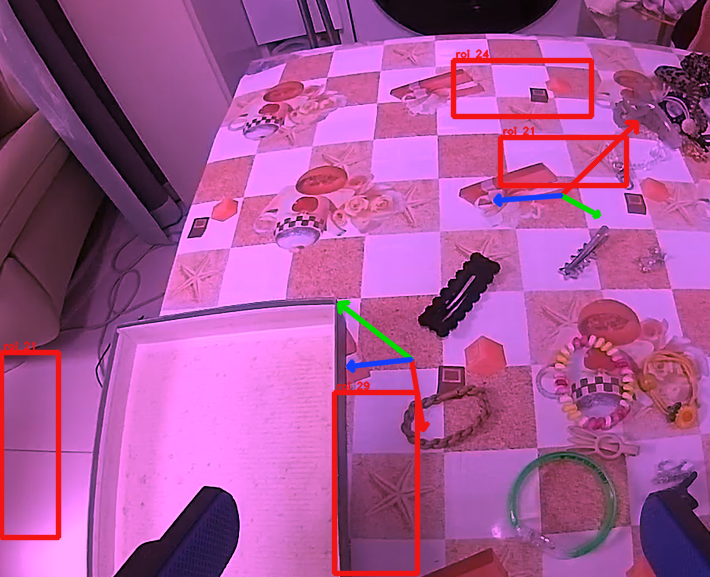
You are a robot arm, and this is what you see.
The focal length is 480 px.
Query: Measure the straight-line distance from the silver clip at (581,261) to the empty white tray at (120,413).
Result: About 41.9 cm.
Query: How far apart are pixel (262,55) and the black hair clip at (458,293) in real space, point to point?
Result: roughly 114.1 cm
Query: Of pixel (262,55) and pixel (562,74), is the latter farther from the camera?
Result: No
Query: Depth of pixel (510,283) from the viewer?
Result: 37.6 cm, roughly.
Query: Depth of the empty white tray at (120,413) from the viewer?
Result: Around 38.0 cm.
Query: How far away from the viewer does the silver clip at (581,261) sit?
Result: Estimated at 36.8 cm.
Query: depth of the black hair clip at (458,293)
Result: That's 37.5 cm.
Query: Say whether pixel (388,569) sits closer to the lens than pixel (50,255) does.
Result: Yes
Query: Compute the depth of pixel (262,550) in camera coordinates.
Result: Its depth is about 30.3 cm.
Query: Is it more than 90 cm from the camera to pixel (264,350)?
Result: No
